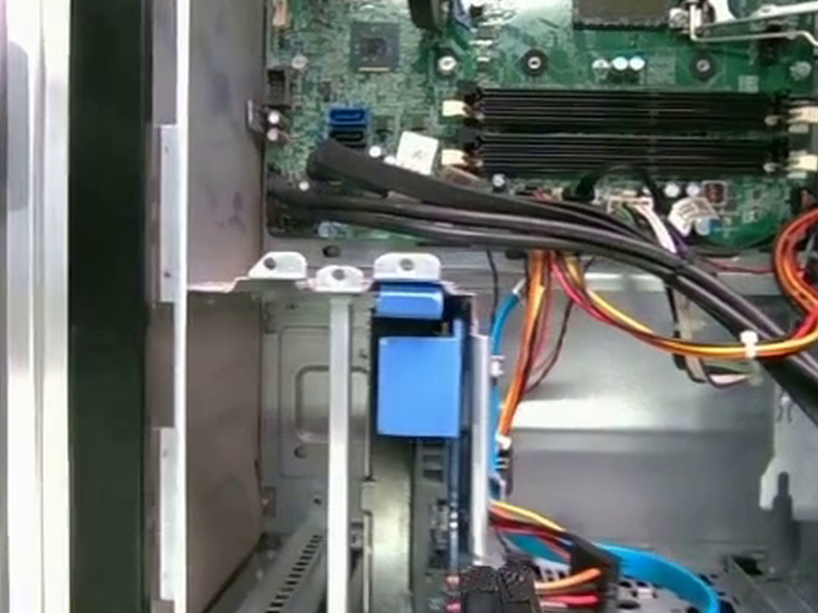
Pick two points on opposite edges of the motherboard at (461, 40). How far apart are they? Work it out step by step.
True size ≈ 24.5 cm
Endpoints: (269, 37), (812, 47)
Size in pixels = √((812 - 269)² + (47 - 37)²) = 543 px
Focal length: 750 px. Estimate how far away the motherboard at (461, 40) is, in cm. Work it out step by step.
Depth = focal length · true size / size in pixels = 750 · 24.5 / 543 = 33.8 cm
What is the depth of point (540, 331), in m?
0.285
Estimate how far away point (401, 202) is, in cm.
26.9
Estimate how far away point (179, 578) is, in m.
0.190
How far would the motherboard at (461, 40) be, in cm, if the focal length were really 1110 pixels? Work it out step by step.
Depth = focal length · true size / size in pixels = 1110 · 24.5 / 543 = 50.1 cm
